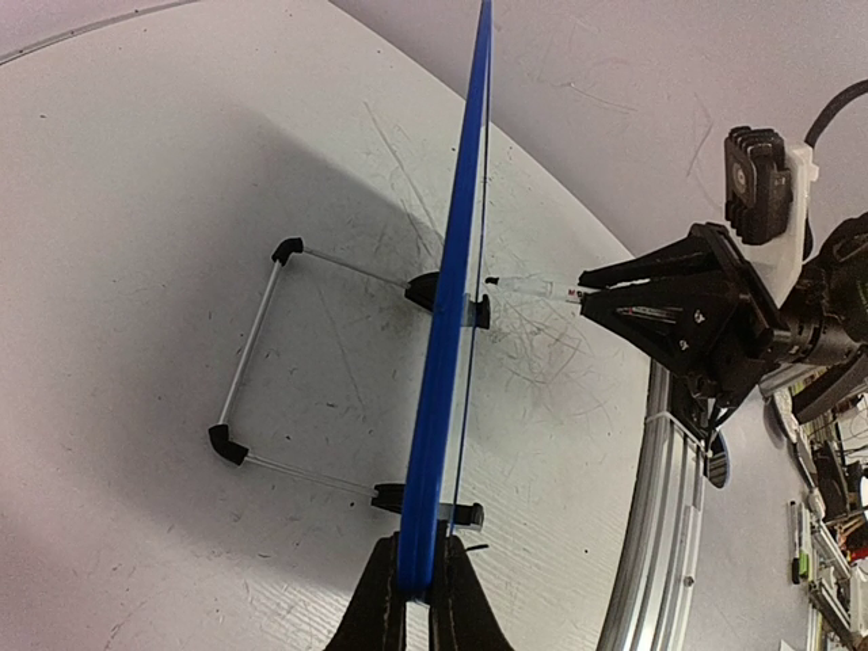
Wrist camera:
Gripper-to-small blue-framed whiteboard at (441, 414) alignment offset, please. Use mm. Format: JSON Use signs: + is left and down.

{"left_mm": -3, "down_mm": -39}

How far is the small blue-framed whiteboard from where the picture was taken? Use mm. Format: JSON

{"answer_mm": 77}

